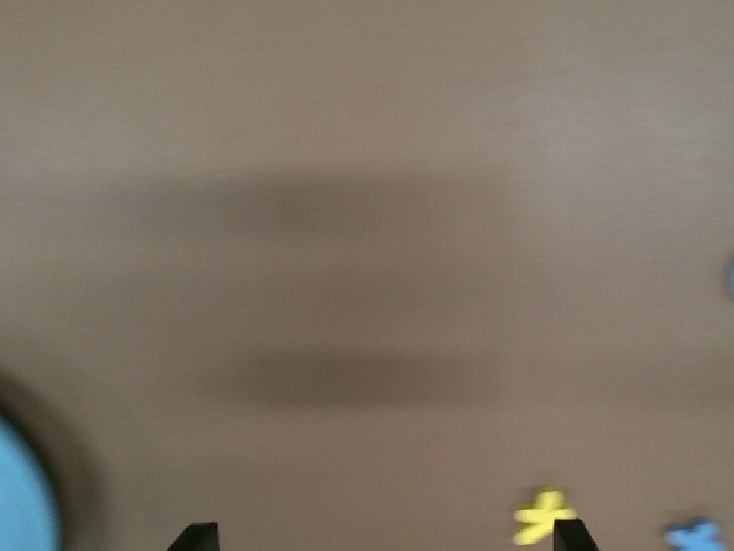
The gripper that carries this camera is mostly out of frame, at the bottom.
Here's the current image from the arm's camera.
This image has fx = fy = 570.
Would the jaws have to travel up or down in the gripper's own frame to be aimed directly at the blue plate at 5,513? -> down
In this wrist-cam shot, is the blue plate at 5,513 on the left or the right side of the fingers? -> left
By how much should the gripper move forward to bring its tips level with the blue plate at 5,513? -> 0.174 metres
